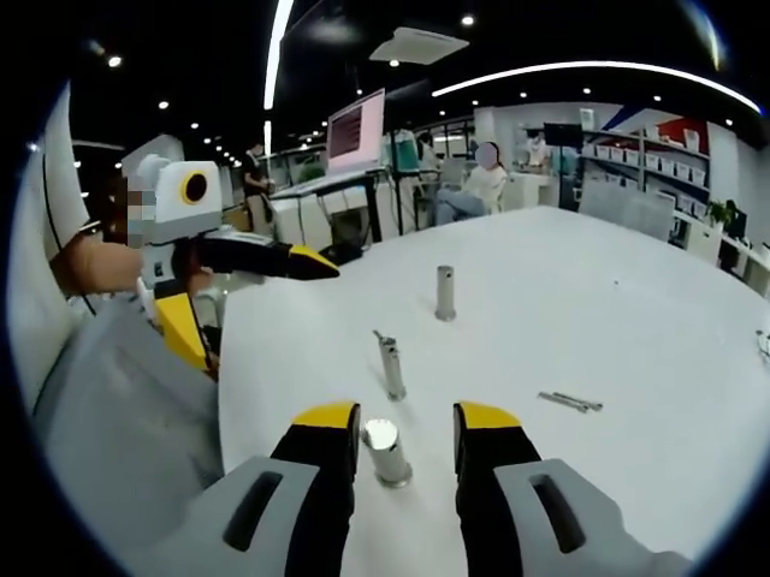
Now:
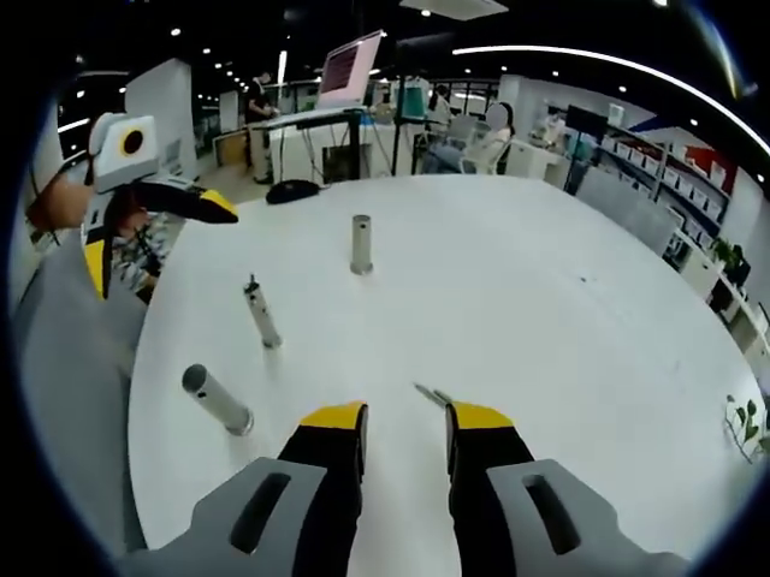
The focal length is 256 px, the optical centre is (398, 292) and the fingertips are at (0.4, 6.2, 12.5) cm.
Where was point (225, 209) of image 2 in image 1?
[322, 263]
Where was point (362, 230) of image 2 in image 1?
[448, 279]
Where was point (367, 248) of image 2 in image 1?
[451, 295]
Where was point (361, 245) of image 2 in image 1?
[446, 293]
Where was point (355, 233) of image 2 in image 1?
[441, 283]
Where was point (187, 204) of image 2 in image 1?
[269, 262]
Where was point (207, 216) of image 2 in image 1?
[298, 273]
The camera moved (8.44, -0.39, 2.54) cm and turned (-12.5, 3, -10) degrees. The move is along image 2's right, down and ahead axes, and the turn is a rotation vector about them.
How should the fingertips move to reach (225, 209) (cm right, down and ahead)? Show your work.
Same point in image 1: (322, 263)
Lens distortion: too large to triangulate
Estimated depth ≈ 17.5 cm
Right of the camera ≈ -14.9 cm
Down from the camera ≈ -7.1 cm
Offset = (right, down, depth) - fingertips = (-14.9, -7.1, 17.5) - (0.4, 6.2, 12.5) = (-15.3, -13.3, 5.0) cm
Between the fingers? no
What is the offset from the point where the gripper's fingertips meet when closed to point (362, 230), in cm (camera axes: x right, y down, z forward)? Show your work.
Same point in image 1: (448, 279)
Lens distortion: small
Corrected for the turn = (448, 279) rotated by (12.5, -3, 10) degrees = (442, 230)
Parallax in x = 442 - 362 = 80 px
Pixels from centre = 442 - 398 = 44 px
Depth = (focal length * move right - pixels from centre * move ahead) / parallax = (256 * 8.44 - 44 * 2.54) / 80 = (2160.64 - 111.76) / 80 = 2048.88 / 80 = 25.6 cm
Right of the camera ≈ -3.7 cm
Down from the camera ≈ -6.4 cm
Offset = (right, down, depth) - fingertips = (-3.7, -6.4, 25.6) - (0.4, 6.2, 12.5) = (-4.1, -12.6, 13.1) cm
Between the fingers? no
